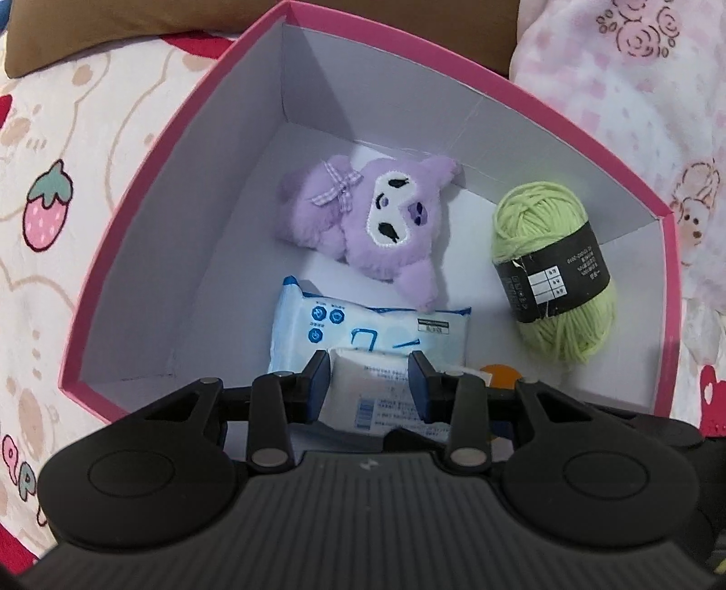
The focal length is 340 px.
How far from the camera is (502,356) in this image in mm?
226

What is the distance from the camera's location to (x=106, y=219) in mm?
193

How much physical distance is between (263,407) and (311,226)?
0.415ft

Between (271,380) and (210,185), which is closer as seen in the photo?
(271,380)

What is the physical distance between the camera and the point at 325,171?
19.1 centimetres

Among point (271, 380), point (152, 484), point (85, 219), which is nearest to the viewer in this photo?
point (152, 484)

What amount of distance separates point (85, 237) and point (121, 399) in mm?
162

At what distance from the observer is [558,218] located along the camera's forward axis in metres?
0.18

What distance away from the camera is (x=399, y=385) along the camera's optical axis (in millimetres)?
162

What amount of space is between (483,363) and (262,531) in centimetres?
20.7

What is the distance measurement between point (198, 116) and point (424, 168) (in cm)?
14.0

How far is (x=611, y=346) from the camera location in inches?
9.50

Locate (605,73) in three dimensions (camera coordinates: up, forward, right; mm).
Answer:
(149, 164, 173)

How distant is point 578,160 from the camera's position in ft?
0.56

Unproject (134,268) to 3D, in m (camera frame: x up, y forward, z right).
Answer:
(0.005, 0.113, -0.093)

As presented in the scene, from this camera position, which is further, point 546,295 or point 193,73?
point 193,73

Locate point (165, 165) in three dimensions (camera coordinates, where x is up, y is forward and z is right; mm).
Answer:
(45, 110, -78)

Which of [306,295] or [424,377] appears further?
[306,295]

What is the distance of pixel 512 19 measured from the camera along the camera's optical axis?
0.631 ft

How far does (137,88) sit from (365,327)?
11.13 inches

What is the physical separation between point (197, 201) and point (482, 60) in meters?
0.27

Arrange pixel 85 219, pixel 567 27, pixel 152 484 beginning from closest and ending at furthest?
pixel 152 484 < pixel 567 27 < pixel 85 219

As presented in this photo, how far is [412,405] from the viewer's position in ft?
0.53
